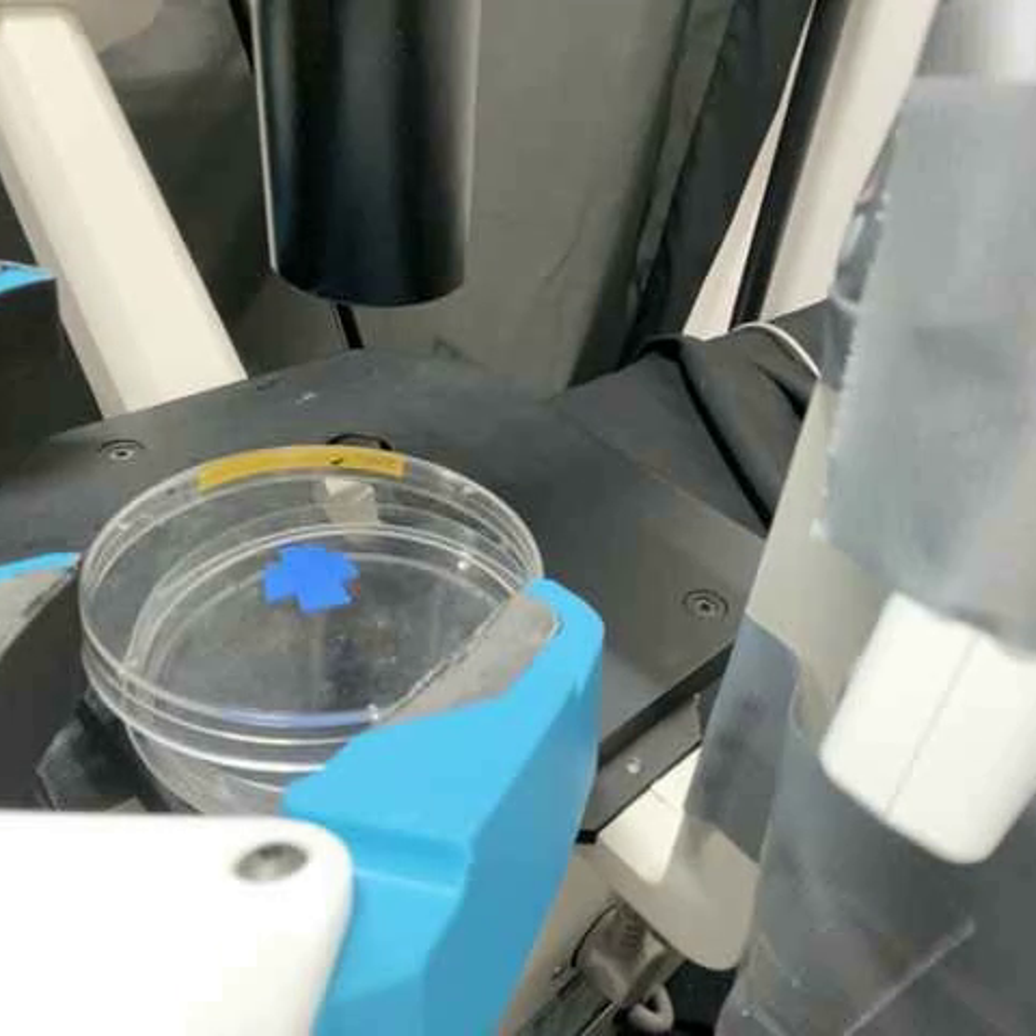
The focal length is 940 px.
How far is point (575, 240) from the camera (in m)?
1.074
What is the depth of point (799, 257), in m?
1.157
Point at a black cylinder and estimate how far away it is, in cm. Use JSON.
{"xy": [367, 80], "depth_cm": 19.0}
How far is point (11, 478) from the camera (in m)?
0.275
